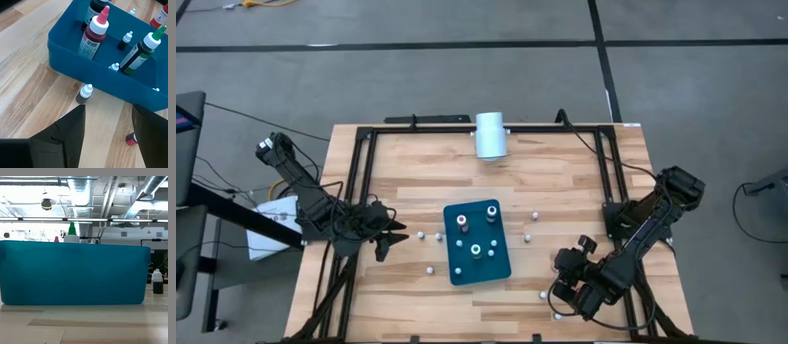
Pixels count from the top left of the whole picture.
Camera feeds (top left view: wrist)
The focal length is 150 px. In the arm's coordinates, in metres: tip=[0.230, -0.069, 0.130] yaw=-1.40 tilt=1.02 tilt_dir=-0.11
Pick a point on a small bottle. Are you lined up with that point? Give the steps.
Small bottle: pixel (84, 92)
Going straight down, the gripper lands at: (62, 150)
Offset right in the picture ≈ 0.016 m
Offset up in the picture ≈ 0.079 m
Picture right, in the arm's axes = (cos(yaw), sin(yaw)) = (cos(-1.40), sin(-1.40)) = (0.170, -0.985)
Picture up, in the arm's axes = (-sin(yaw), cos(yaw)) = (0.985, 0.170)
Move = offset right · picture right + offset up · picture up = 0.016 · (0.170, -0.985) + 0.079 · (0.985, 0.170) = (0.081, -0.002) m
Goal = tip + move = (0.230, -0.069) + (0.081, -0.002) = (0.311, -0.071) m
Length of the move = √(0.081² + (-0.002)²) = 0.081 m
Lined up (within 0.02 m)? 0.081 ≥ 0.02, so no
